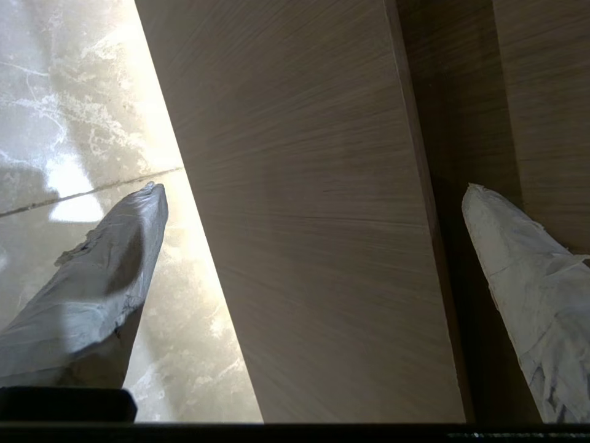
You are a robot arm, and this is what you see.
Q: If you measured straight from the surface at (356, 293) to the surface at (330, 281) with a ruler, what would you get?
A: approx 0.6 inches
Q: depth from camera for the surface at (121, 40)
A: The depth is 19.8 inches.
Q: Estimate how far from the lens the surface at (19, 145) is.
A: It's about 17.8 inches away.
Q: Tell me the distance from the camera to the surface at (402, 165).
A: Looks like 4.9 inches.
Q: Quick check: how far is the surface at (402, 165) from the surface at (19, 145)?
A: It comes to 19.3 inches.
Q: the depth at the surface at (356, 293)?
A: It's roughly 6.6 inches from the lens.
Q: depth from camera for the surface at (330, 281)
A: Maybe 7.1 inches.
Q: Determine the distance from the surface at (121, 40) to the surface at (337, 30).
A: It's about 18.8 inches.
